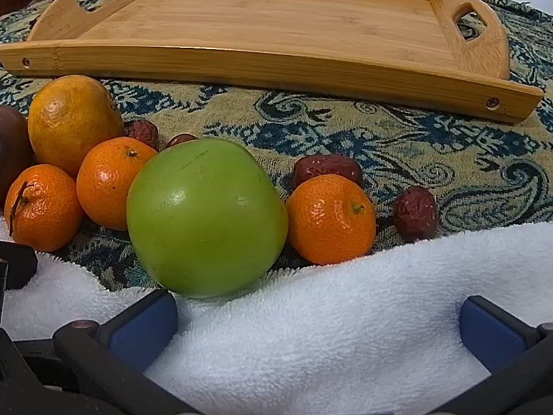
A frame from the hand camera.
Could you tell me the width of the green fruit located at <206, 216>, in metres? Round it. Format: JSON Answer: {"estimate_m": 0.05}
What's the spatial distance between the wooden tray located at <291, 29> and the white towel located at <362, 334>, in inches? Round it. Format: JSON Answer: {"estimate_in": 10}
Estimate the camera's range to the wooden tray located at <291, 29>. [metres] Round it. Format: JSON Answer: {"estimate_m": 0.33}
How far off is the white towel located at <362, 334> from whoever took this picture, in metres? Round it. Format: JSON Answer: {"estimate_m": 0.13}
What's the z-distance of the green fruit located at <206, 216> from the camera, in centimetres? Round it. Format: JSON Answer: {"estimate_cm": 13}
